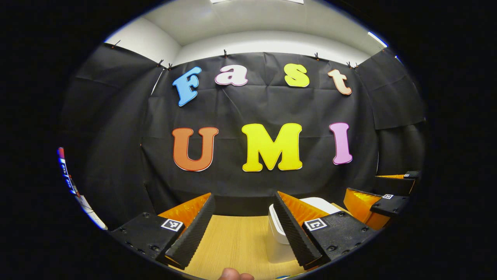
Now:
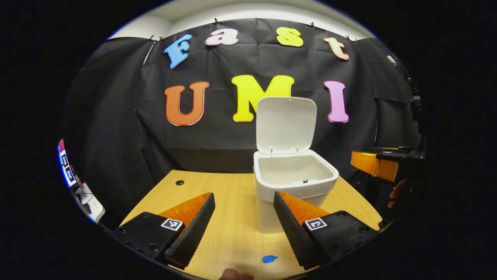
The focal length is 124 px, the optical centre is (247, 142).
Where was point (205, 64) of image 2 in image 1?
[215, 107]
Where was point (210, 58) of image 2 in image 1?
[220, 100]
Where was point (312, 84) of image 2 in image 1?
[318, 128]
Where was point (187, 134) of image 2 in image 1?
[195, 180]
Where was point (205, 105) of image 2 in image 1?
[214, 153]
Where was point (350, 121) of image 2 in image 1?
[353, 159]
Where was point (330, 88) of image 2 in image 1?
[335, 131]
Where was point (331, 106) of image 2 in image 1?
[335, 150]
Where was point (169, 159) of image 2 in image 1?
[175, 199]
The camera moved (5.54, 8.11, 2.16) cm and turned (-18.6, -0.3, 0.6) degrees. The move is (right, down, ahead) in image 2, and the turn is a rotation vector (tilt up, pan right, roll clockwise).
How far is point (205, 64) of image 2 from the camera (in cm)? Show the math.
Same point in image 1: (215, 107)
Lens distortion: too large to triangulate
Depth by eye ≈ 56.4 cm
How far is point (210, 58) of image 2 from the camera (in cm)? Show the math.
Same point in image 1: (220, 100)
Lens distortion: too large to triangulate
Depth by eye ≈ 55.1 cm
